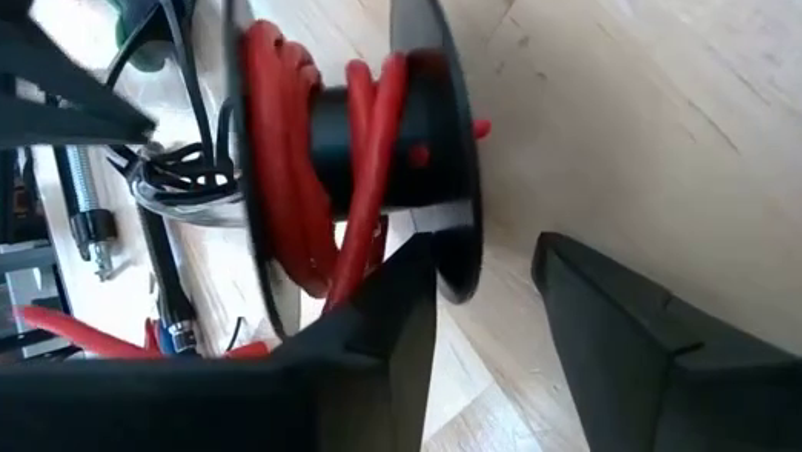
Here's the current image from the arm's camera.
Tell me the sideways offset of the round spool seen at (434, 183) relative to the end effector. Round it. 1 centimetre to the left
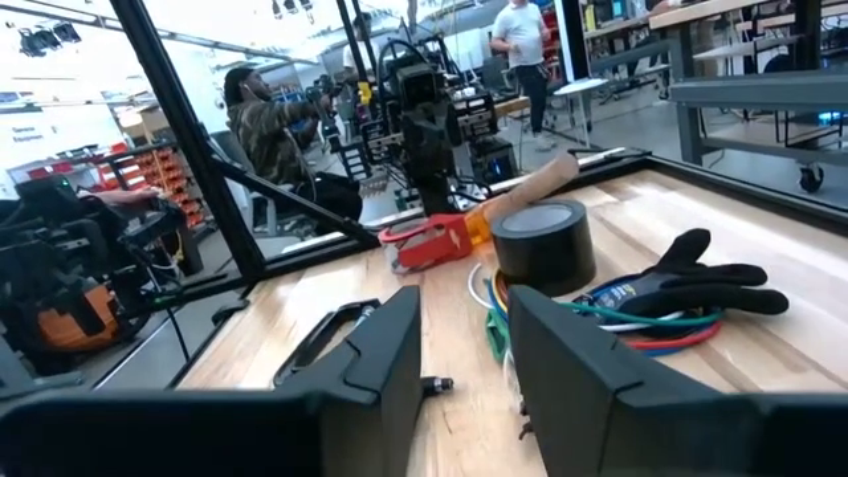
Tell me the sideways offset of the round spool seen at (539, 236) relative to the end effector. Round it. 11 centimetres to the right
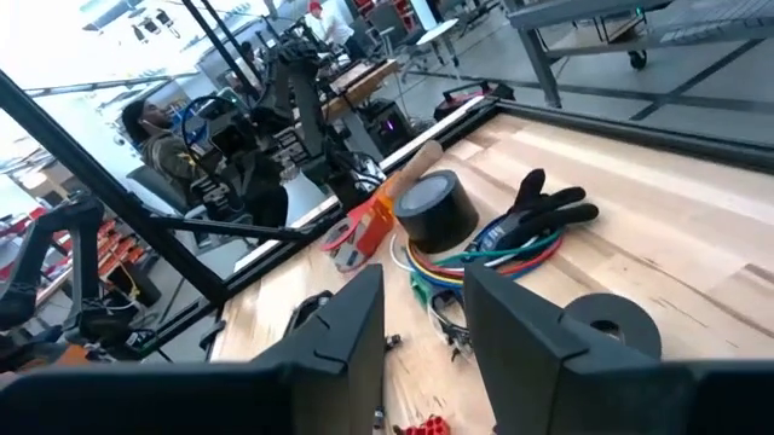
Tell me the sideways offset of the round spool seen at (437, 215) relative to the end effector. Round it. 6 centimetres to the right
